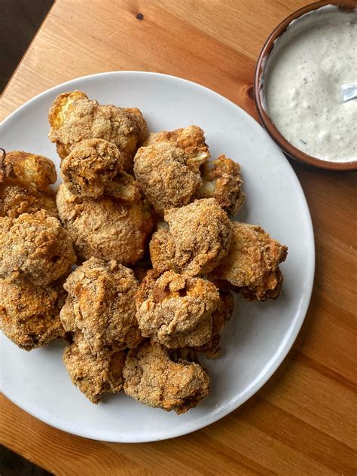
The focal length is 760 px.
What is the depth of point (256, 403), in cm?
56.3
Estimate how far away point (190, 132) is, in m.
0.53
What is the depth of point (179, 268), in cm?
50.4
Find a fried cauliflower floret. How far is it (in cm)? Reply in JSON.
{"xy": [95, 124], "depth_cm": 51.1}
